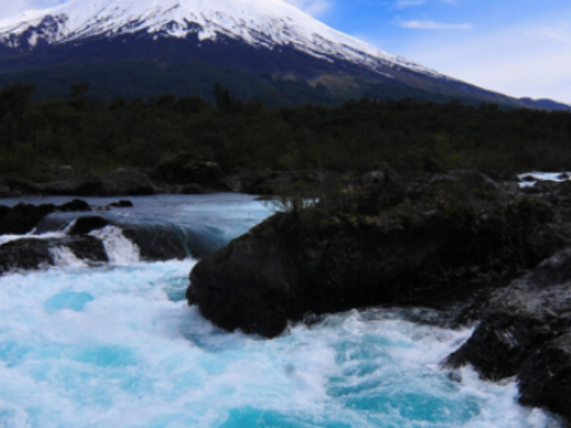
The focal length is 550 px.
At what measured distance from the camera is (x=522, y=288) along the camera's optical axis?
7.70m

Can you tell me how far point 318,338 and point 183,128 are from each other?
48392 millimetres

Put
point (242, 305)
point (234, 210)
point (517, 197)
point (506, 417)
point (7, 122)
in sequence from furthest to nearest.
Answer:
point (7, 122), point (234, 210), point (517, 197), point (242, 305), point (506, 417)

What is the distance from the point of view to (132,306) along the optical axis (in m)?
9.45

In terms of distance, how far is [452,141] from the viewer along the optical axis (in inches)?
2102

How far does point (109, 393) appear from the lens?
6.19 meters

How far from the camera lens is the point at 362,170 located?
42450 millimetres

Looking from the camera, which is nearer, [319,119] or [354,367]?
[354,367]

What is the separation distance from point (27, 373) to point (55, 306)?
3.03m

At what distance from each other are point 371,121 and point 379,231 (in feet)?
184

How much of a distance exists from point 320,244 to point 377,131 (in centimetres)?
5131

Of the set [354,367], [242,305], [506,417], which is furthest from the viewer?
[242,305]

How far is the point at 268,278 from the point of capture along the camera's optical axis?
8583mm

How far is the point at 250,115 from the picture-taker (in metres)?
61.8

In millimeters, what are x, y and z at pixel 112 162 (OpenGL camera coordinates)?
(-14201, 4296, -45870)

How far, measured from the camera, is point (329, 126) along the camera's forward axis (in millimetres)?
61622

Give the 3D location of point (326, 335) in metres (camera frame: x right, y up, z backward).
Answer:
(0.60, -1.74, -8.01)

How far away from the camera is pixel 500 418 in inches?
207

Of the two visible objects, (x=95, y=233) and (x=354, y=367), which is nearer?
(x=354, y=367)

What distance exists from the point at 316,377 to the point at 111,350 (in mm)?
2795

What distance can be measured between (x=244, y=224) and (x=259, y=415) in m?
12.6

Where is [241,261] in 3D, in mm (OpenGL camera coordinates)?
(-688, -740, -8768)

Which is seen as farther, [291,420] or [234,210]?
[234,210]
